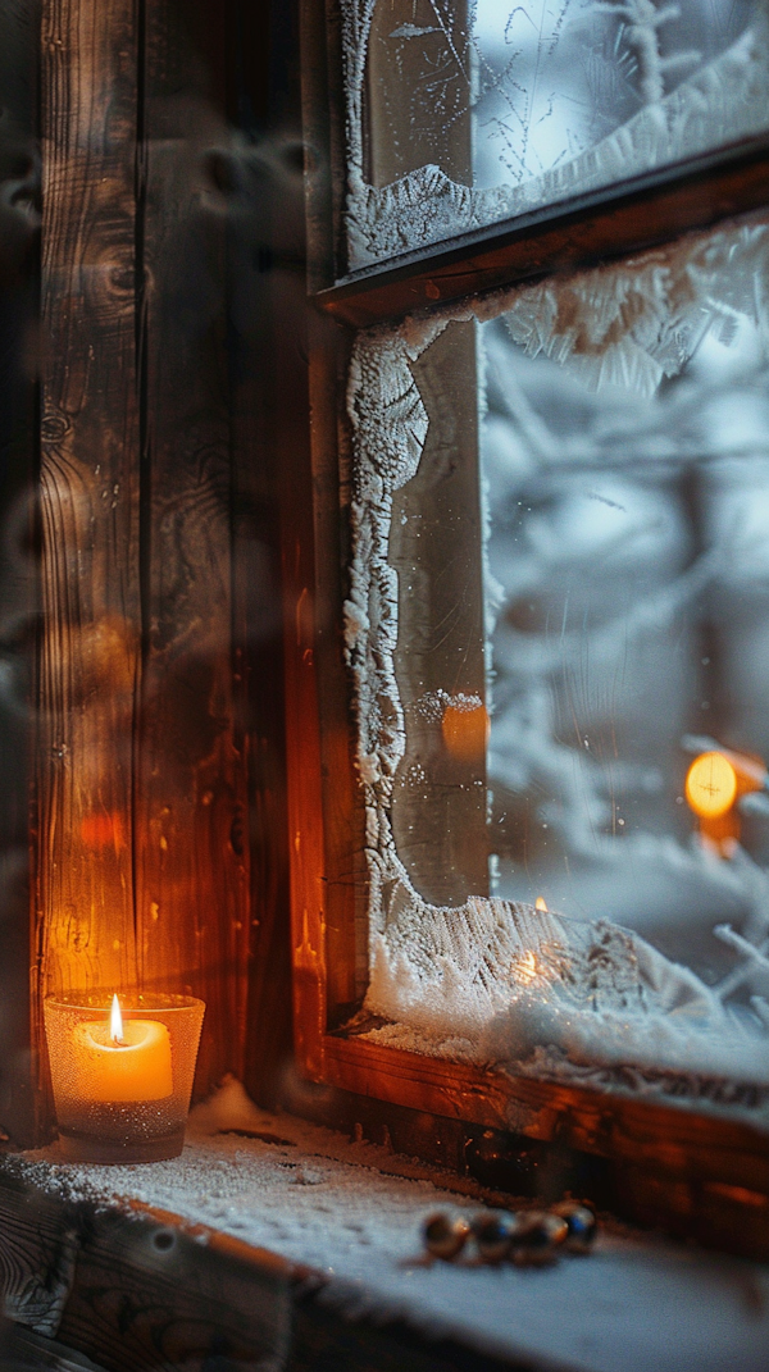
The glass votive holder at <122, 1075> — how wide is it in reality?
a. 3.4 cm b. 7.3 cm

b

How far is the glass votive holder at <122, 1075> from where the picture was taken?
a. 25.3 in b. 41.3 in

a

